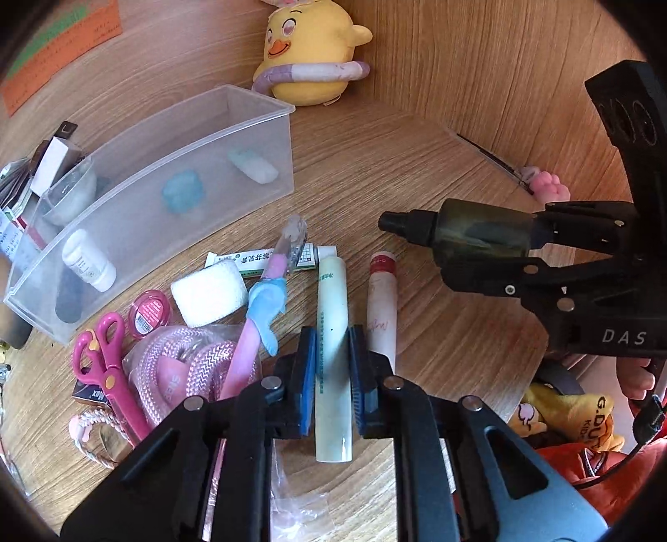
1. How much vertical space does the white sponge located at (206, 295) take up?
Its top is 3.9 centimetres up.
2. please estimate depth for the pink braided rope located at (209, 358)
It's about 9.9 centimetres away.
